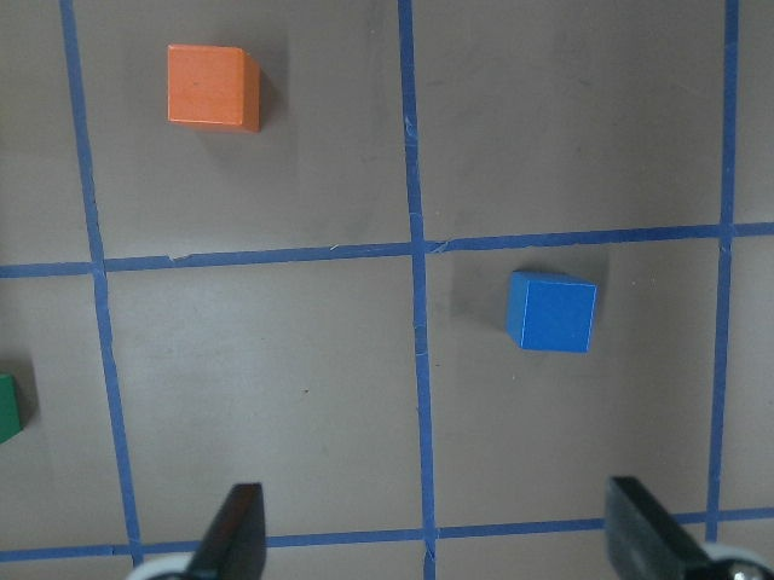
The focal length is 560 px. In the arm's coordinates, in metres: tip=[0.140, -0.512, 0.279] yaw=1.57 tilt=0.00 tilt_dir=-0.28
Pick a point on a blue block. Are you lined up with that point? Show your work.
Blue block: at (549, 305)
Spot straight below the gripper: (406, 330)
Offset right in the picture ≈ 0.097 m
Offset up in the picture ≈ 0.025 m
Picture right, in the arm's axes = (cos(yaw), sin(yaw)) = (cos(1.57), sin(1.57)) = (0.001, 1.000)
Picture up, in the arm's axes = (-sin(yaw), cos(yaw)) = (-1.000, 0.001)
Move = offset right × picture right + offset up × picture up = 0.097 × (0.001, 1.000) + 0.025 × (-1.000, 0.001) = (-0.025, 0.097) m
New position = tip + move = (0.140, -0.512) + (-0.025, 0.097) = (0.115, -0.415) m
Length of the move = √((-0.025)² + 0.097²) = 0.100 m
Lined up (within 0.02 m)? 0.100 ≥ 0.02, so no
